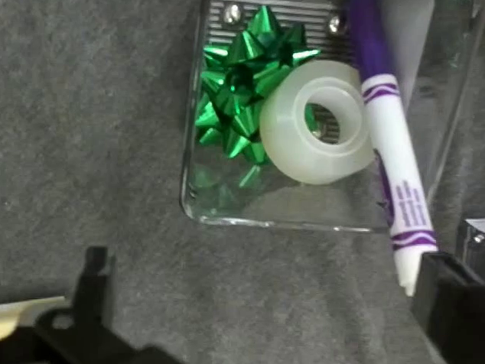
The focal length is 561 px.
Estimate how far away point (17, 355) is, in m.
0.112
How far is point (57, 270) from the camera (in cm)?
31.5
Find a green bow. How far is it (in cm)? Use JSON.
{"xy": [232, 95], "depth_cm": 26.1}
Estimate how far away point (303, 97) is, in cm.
24.5
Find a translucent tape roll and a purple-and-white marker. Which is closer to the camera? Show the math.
Translucent tape roll: at (286, 134), depth ≈ 24.8 cm
Purple-and-white marker: at (399, 149), depth ≈ 22.4 cm
Depths: 22.4 < 24.8
Answer: purple-and-white marker
